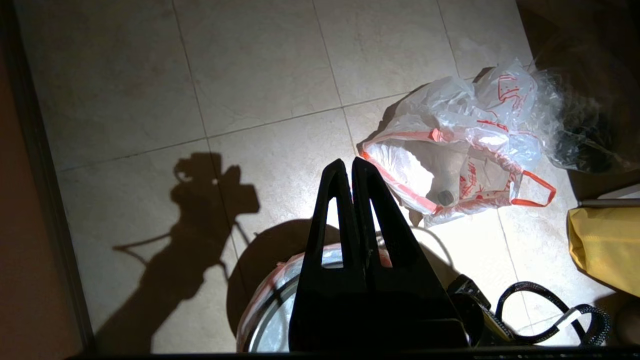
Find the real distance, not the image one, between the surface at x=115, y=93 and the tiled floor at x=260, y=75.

around 0.308 meters

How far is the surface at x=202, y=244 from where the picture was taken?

around 0.677 meters

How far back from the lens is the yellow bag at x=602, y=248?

around 0.647 meters

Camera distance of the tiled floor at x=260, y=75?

around 0.708 meters

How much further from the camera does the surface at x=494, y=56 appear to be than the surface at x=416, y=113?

around 0.120 meters

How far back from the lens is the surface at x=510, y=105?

around 0.604 meters

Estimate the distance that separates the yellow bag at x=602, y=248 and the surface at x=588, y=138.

around 0.229 meters

